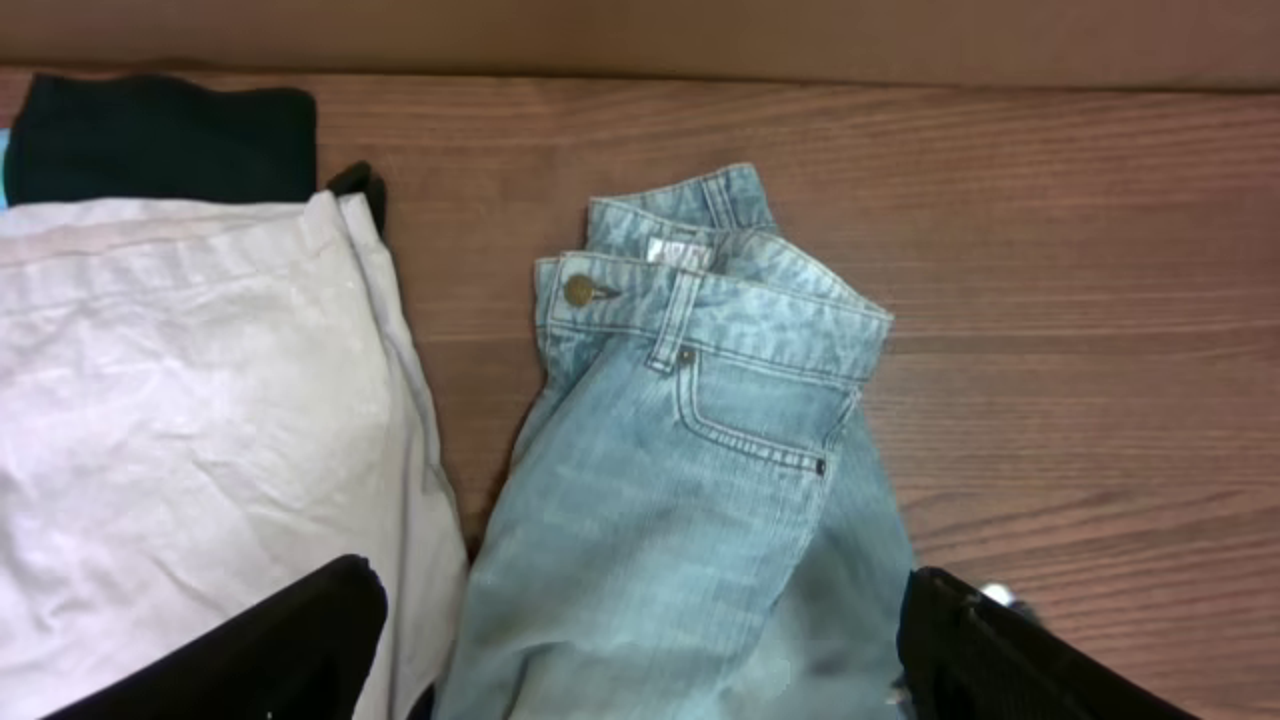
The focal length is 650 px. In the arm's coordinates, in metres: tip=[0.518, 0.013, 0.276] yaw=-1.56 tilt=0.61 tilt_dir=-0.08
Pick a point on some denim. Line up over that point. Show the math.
Denim: at (643, 507)
Where the gripper would land: (611, 502)
Gap right in the image ≈ 0.015 m
Gap up in the image ≈ -0.001 m
Image right, in the arm's axes = (cos(yaw), sin(yaw)) = (cos(-1.56), sin(-1.56)) = (0.011, -1.000)
Image up, in the arm's axes = (-sin(yaw), cos(yaw)) = (1.000, 0.011)
Move = gap right × image right + gap up × image up = 0.015 × (0.011, -1.000) + (-0.001) × (1.000, 0.011) = (-0.001, -0.015) m
Goal = tip + move = (0.518, 0.013) + (-0.001, -0.015) = (0.517, -0.002) m
Length of the move = √((-0.001)² + (-0.015)²) = 0.015 m
Lined up before moving (within 0.02 m)? 0.015 < 0.02, so yes
